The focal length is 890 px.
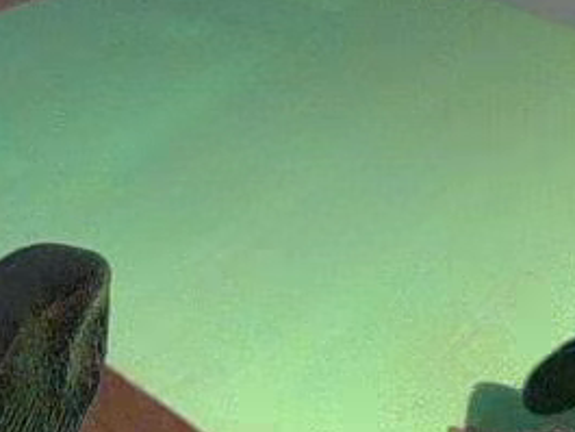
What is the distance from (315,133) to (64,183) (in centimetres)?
15.0

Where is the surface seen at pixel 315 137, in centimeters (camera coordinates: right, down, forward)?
(1.7, -4.6, 52.6)

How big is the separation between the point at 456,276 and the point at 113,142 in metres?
0.22

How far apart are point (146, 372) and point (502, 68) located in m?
0.35

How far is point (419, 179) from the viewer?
49.8 cm

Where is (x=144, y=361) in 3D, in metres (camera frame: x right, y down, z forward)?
(-0.062, 0.065, 0.389)

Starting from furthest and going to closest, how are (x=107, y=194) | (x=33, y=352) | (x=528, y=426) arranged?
(x=107, y=194) > (x=528, y=426) > (x=33, y=352)

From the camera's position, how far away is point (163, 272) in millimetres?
433

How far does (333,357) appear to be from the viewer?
0.39 metres

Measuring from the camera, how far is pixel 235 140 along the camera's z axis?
522 mm

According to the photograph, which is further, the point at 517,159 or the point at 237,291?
the point at 517,159

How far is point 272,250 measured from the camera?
446 mm

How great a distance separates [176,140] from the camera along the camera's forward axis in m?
0.52

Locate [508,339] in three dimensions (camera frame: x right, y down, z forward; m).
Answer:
(0.102, 0.058, 0.402)

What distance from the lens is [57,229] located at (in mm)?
456

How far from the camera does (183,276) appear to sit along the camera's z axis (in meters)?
0.43

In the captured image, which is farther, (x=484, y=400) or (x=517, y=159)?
(x=517, y=159)

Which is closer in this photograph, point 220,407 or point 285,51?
point 220,407

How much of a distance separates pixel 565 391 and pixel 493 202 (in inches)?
8.11

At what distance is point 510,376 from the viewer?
0.38 metres

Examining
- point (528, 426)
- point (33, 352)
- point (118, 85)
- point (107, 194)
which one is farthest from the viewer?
point (118, 85)

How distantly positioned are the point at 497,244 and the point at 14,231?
249mm

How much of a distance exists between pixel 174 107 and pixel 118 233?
0.400ft
